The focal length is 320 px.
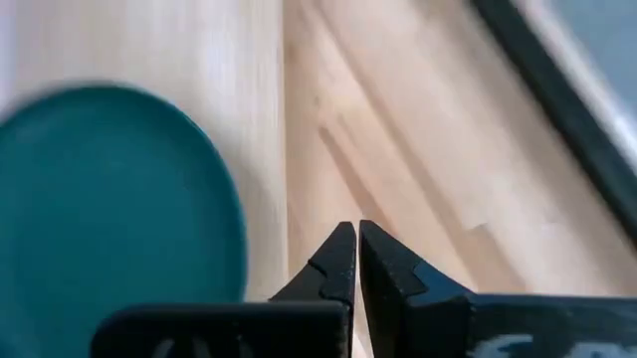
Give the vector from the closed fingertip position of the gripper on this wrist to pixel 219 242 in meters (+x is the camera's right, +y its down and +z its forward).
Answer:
(-0.067, 0.014, 0.060)

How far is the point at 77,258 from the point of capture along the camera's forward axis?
190 mm

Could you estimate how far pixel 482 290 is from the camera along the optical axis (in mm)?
213

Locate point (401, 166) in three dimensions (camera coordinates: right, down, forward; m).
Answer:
(0.052, -0.009, 0.228)

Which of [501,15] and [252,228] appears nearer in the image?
[252,228]

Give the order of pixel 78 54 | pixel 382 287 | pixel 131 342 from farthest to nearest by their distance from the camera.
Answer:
pixel 78 54
pixel 382 287
pixel 131 342

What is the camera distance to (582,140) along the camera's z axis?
8.08 inches

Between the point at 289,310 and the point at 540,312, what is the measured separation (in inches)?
1.07

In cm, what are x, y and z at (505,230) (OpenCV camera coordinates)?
(11.9, 3.4, 21.5)

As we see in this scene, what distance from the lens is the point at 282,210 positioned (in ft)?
0.633

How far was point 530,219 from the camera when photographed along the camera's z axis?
21.4cm

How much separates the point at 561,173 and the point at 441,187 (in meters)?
0.079

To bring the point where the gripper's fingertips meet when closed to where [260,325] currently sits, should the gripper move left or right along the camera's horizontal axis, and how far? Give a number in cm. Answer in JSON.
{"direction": "left", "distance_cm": 1.8}

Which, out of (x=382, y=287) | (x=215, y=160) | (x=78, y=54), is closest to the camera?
(x=382, y=287)

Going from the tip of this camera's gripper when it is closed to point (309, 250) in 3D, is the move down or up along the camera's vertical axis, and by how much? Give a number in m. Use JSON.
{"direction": "down", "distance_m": 0.032}

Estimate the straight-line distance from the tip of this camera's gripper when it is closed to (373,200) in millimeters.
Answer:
121

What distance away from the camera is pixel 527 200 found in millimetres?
215

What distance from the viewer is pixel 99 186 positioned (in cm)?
19.0

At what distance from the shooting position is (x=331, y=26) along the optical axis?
0.808 feet

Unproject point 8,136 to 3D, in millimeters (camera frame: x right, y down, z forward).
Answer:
(-185, -25, 186)

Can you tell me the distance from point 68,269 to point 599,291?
1.076 feet

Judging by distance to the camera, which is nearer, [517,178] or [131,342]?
[131,342]

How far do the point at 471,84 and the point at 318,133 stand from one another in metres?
0.114

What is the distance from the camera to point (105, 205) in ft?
0.620

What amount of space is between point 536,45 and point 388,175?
0.131 meters

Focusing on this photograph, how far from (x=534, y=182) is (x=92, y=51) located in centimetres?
31.5

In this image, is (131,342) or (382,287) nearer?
(131,342)
